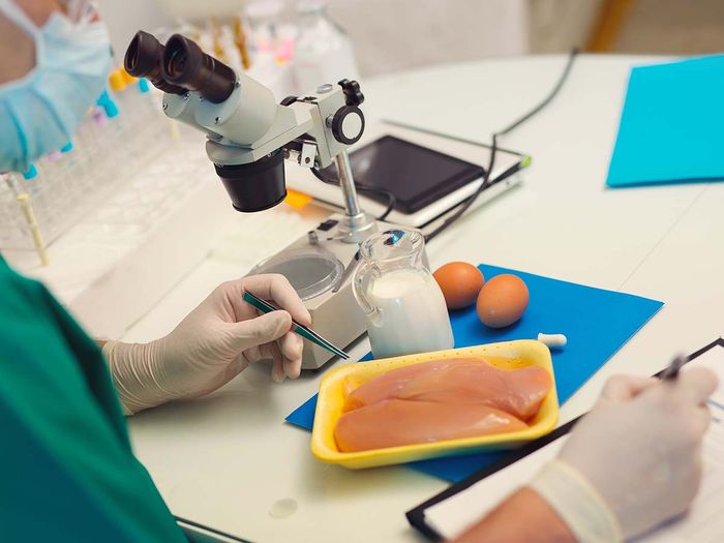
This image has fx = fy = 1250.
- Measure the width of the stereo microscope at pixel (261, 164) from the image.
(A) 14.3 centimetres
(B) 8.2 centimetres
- (A) 14.3 centimetres
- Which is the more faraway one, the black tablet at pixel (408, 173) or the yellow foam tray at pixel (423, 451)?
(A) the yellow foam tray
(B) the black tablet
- (B) the black tablet
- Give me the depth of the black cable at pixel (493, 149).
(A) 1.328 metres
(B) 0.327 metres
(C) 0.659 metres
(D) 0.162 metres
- (A) 1.328 metres
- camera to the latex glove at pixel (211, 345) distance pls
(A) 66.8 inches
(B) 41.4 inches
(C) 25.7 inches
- (B) 41.4 inches
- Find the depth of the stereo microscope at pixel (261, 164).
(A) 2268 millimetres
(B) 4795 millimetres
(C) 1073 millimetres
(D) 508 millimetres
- (C) 1073 millimetres
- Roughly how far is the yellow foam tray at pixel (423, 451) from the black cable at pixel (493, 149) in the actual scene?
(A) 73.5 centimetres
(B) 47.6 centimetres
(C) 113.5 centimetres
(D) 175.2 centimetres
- (B) 47.6 centimetres
